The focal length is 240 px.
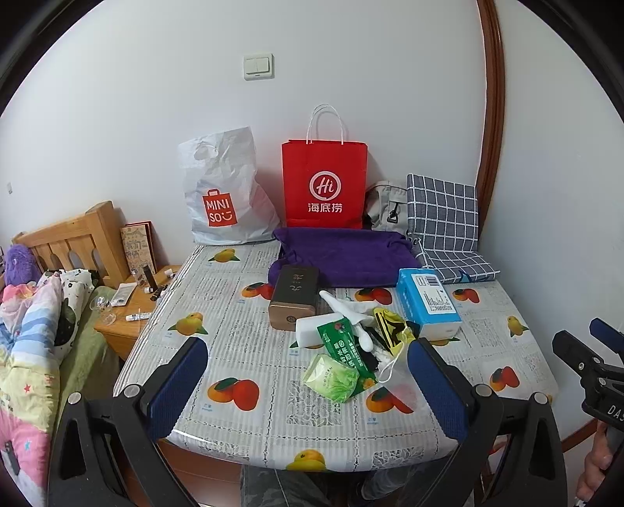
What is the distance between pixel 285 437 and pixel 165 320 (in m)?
0.34

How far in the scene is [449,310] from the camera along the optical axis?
0.39 meters

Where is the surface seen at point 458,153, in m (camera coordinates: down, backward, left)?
(-0.416, -0.656, -0.535)

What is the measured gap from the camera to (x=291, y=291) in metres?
0.43

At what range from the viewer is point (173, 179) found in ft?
2.32

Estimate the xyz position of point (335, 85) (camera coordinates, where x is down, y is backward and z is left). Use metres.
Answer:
(-0.550, -0.554, -0.083)

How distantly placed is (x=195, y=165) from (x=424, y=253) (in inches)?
24.44

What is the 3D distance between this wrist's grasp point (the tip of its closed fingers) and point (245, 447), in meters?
0.26

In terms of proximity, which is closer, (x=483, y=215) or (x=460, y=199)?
(x=460, y=199)

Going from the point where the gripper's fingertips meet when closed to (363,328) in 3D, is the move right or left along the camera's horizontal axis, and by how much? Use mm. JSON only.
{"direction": "right", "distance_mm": 98}

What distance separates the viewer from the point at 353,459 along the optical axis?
0.809 feet

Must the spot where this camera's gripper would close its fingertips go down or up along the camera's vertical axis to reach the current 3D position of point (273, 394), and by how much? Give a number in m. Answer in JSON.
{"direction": "down", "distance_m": 0.154}

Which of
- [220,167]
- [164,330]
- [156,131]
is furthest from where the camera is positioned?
[156,131]

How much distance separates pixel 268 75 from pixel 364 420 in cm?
85.2

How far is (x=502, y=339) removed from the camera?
0.38m

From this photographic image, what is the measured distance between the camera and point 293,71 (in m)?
0.53

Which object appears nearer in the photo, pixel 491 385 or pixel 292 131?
pixel 491 385

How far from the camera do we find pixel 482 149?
63.0cm

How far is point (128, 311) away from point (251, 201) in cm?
59.3

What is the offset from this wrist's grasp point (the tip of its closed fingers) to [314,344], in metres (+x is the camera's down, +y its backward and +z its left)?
(0.092, -0.270, -0.011)

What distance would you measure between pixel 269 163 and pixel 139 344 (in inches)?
24.49

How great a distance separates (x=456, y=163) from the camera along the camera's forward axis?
679 mm

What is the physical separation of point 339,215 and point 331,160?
163mm

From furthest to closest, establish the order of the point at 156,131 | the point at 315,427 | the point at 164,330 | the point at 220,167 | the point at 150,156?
the point at 150,156 → the point at 156,131 → the point at 220,167 → the point at 164,330 → the point at 315,427

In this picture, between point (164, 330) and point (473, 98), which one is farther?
point (473, 98)

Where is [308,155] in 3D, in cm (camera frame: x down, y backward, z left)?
(-30.3, -57.7, 0.0)

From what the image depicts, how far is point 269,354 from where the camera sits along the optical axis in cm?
38.7
